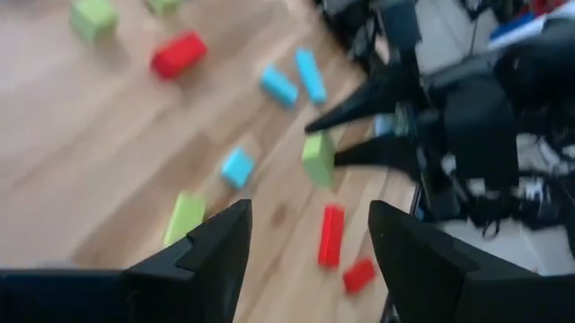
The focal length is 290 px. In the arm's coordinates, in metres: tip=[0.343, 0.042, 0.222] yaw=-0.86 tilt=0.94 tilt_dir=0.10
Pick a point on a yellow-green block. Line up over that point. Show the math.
Yellow-green block: pixel (318, 153)
Where the gripper would land: (153, 254)
Error right in the picture ≈ 0.073 m
Error up in the picture ≈ 0.069 m
Picture right, in the arm's axes = (cos(yaw), sin(yaw)) = (cos(-0.86), sin(-0.86)) = (0.652, -0.758)
Picture up, in the arm's axes = (-sin(yaw), cos(yaw)) = (0.758, 0.652)
Move = error right * picture right + error up * picture up = 0.073 * (0.652, -0.758) + 0.069 * (0.758, 0.652) = (0.100, -0.010) m
Target = tip + move = (0.343, 0.042) + (0.100, -0.010) = (0.443, 0.032) m
Length of the move = sqrt(0.100^2 + (-0.010)^2) = 0.100 m
Lined up before moving (within 0.02 m)? 0.100 >= 0.02, so no
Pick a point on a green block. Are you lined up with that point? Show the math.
Green block: pixel (92, 14)
Where the gripper would land: (153, 254)
Error right in the picture ≈ -0.099 m
Error up in the picture ≈ 0.213 m
Picture right, in the arm's axes = (cos(yaw), sin(yaw)) = (cos(-0.86), sin(-0.86)) = (0.652, -0.758)
Picture up, in the arm's axes = (-sin(yaw), cos(yaw)) = (0.758, 0.652)
Move = error right * picture right + error up * picture up = -0.099 * (0.652, -0.758) + 0.213 * (0.758, 0.652) = (0.097, 0.214) m
Target = tip + move = (0.343, 0.042) + (0.097, 0.214) = (0.440, 0.256) m
Length of the move = sqrt(0.097^2 + 0.214^2) = 0.235 m
Lined up (within 0.02 m)? 0.235 >= 0.02, so no
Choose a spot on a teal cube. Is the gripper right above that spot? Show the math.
Teal cube: pixel (238, 165)
Where the gripper would land: (153, 254)
Error right in the picture ≈ 0.076 m
Error up in the picture ≈ 0.105 m
Picture right, in the arm's axes = (cos(yaw), sin(yaw)) = (cos(-0.86), sin(-0.86)) = (0.652, -0.758)
Picture up, in the arm's axes = (-sin(yaw), cos(yaw)) = (0.758, 0.652)
Move = error right * picture right + error up * picture up = 0.076 * (0.652, -0.758) + 0.105 * (0.758, 0.652) = (0.129, 0.011) m
Target = tip + move = (0.343, 0.042) + (0.129, 0.011) = (0.472, 0.053) m
Length of the move = sqrt(0.129^2 + 0.011^2) = 0.129 m
Lined up (within 0.02 m)? 0.129 >= 0.02, so no
